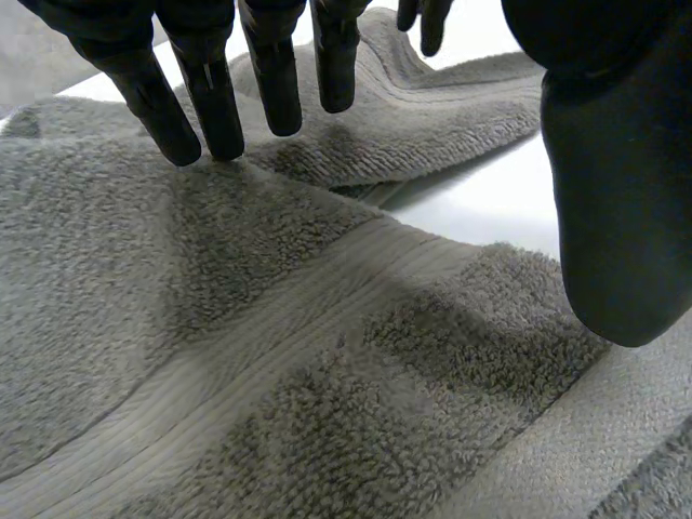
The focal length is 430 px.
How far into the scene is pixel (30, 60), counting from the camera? 64.2 centimetres
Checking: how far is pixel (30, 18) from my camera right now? 63.1 centimetres
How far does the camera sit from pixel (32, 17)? 63.2 centimetres
